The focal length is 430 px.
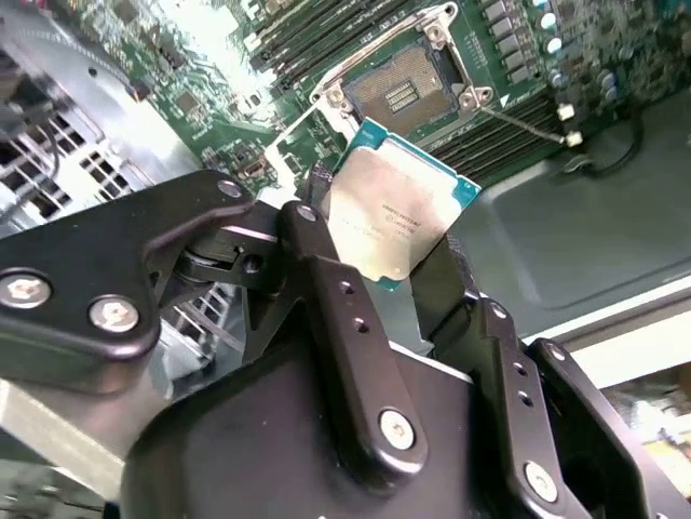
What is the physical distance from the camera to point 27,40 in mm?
273

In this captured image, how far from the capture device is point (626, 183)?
0.803ft

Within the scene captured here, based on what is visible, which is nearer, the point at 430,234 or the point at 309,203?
the point at 309,203

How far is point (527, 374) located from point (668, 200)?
0.606ft

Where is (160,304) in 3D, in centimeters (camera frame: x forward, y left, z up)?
(9.5, 4.1, -1.1)

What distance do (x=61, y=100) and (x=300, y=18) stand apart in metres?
0.182

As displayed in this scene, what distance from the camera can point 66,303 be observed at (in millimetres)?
59

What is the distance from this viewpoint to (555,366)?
0.110 metres

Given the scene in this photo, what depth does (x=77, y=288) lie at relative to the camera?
0.062 m

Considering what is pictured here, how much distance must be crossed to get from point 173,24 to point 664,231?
29.3cm

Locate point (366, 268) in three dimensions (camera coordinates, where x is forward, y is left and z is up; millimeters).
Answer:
(156, -8, -4)

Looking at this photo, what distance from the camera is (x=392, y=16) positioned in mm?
248

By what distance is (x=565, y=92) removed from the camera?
10.18 inches

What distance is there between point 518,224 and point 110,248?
0.254 m

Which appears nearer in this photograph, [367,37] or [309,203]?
[309,203]

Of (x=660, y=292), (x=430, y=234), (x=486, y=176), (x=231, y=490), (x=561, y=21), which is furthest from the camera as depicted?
(x=486, y=176)

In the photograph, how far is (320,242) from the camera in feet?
0.337
